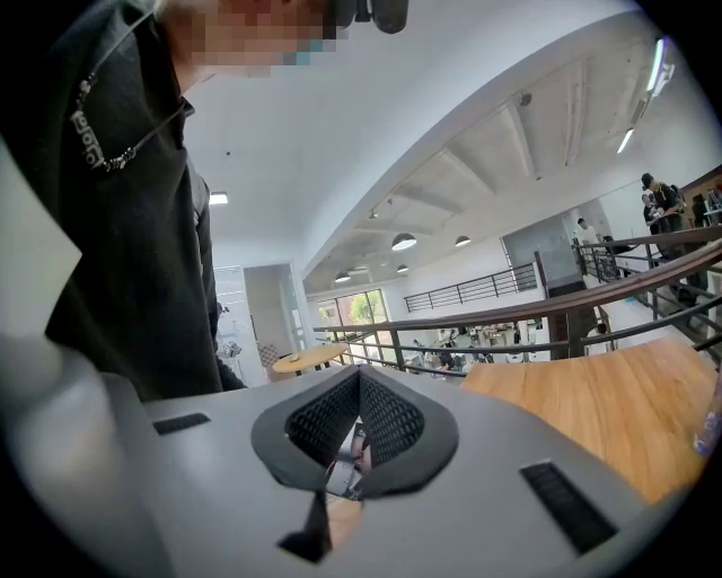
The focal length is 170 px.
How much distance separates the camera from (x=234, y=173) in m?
2.064

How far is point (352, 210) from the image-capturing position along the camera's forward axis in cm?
163.7

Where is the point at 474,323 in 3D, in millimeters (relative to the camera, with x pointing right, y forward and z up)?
(661, 888, -220)

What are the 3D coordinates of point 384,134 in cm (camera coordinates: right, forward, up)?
(18.2, 113.5, 125.5)

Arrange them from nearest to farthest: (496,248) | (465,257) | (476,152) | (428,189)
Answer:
(476,152) < (428,189) < (496,248) < (465,257)

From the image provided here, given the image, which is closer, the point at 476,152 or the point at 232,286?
the point at 232,286

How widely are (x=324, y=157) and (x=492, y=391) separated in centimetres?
290.6

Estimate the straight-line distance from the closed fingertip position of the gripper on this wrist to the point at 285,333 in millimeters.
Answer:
4128

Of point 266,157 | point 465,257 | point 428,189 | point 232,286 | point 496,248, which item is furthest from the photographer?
point 465,257

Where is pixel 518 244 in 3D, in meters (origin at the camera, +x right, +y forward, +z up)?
(5.158, 4.381, 1.378)

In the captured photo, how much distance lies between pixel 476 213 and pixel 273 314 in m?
6.981

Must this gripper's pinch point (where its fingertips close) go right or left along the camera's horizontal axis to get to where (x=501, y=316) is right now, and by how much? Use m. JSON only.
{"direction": "right", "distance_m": 0.753}

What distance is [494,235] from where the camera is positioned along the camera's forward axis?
4.821m

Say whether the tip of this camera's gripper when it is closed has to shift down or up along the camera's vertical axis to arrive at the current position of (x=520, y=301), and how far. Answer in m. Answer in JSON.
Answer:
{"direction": "down", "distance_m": 0.481}

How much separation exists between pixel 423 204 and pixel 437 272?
2834mm

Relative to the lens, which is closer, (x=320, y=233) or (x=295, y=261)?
(x=320, y=233)

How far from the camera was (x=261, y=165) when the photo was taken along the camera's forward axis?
2148 mm

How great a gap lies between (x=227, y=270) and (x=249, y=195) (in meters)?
1.454

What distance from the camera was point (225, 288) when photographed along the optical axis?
7.954ft

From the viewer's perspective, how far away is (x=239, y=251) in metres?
2.642

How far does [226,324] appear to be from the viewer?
2.334 meters

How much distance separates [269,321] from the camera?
3.507 m

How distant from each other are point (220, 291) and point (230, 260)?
57.6 centimetres

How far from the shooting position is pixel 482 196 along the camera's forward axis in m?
4.765

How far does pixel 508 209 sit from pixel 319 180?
5.897 m

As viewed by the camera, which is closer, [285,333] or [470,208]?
[285,333]

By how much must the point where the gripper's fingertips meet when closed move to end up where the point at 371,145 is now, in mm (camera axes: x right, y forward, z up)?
(93, 1169, 1322)
